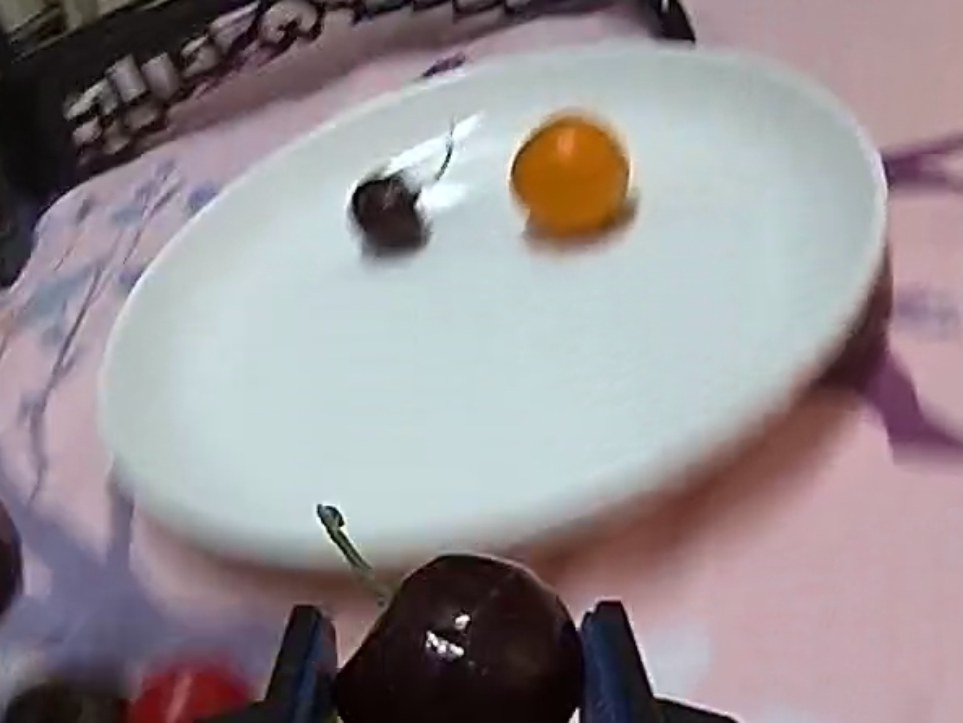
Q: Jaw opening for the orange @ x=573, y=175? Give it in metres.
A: Roughly 0.040 metres.
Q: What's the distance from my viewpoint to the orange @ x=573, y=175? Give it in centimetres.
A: It's 32.4 centimetres away.
